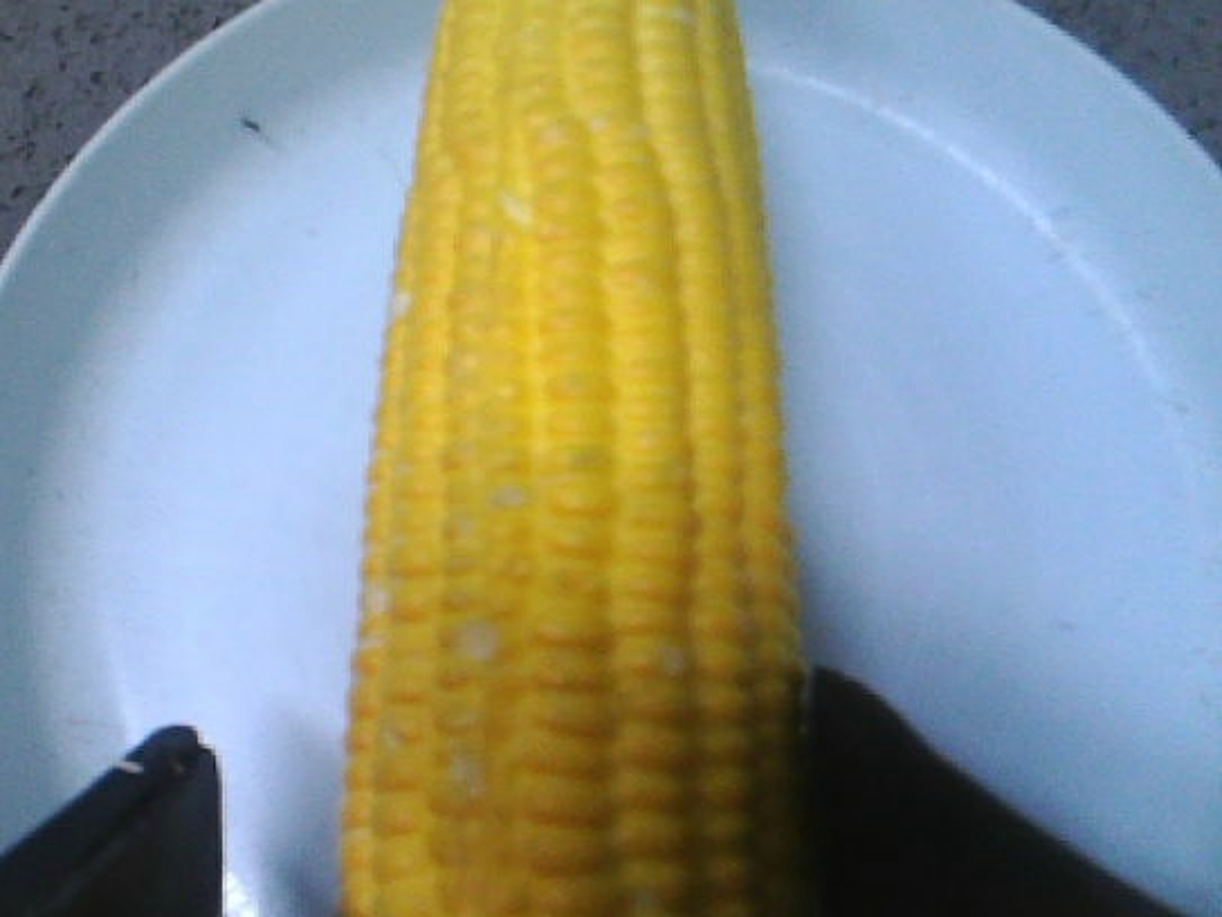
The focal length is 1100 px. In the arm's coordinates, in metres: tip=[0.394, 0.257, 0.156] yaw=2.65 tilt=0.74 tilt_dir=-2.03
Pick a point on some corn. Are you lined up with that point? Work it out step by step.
Corn: at (576, 870)
Spot straight below the gripper: (524, 799)
Gap right in the picture: about 0.004 m
Gap up in the picture: about -0.008 m
Picture right, in the arm's axes = (cos(yaw), sin(yaw)) = (cos(2.65), sin(2.65)) = (-0.882, 0.472)
Picture up, in the arm's axes = (-sin(yaw), cos(yaw)) = (-0.472, -0.882)
Move = gap right * picture right + gap up * picture up = 0.004 * (-0.882, 0.472) + (-0.008) * (-0.472, -0.882) = (0.000, 0.009) m
New position = tip + move = (0.394, 0.257) + (0.000, 0.009) = (0.394, 0.266) m
Distance to move = sqrt(0.000^2 + 0.009^2) = 0.009 m
Lined up (within 0.02 m)? 0.009 < 0.02, so yes
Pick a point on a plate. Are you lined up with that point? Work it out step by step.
Plate: at (1000, 223)
Spot straight below the gripper: (524, 799)
Gap right in the picture: about 0.075 m
Gap up in the picture: about 0.088 m
Picture right, in the arm's axes = (cos(yaw), sin(yaw)) = (cos(2.65), sin(2.65)) = (-0.882, 0.472)
Picture up, in the arm's axes = (-sin(yaw), cos(yaw)) = (-0.472, -0.882)
Move = gap right * picture right + gap up * picture up = 0.075 * (-0.882, 0.472) + 0.088 * (-0.472, -0.882) = (-0.108, -0.042) m
New position = tip + move = (0.394, 0.257) + (-0.108, -0.042) = (0.286, 0.215) m
Distance to move = sqrt((-0.108)^2 + (-0.042)^2) = 0.116 m
Lined up (within 0.02 m)? 0.116 >= 0.02, so no
